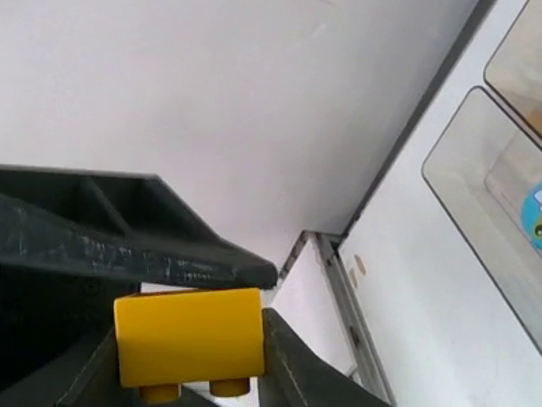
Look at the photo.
proximity winner pixel (136, 122) vs the yellow lego @ (188, 338) - the yellow lego @ (188, 338)
pixel (319, 303) camera depth - 66 centimeters
pixel (386, 129) depth beyond pixel (520, 322) - 24 centimeters
camera depth of pixel (433, 223) - 51 centimeters
more distant: pixel (208, 58) or pixel (403, 119) - pixel (403, 119)
point-to-point distance the yellow lego @ (188, 338)–pixel (319, 303) - 56 centimeters
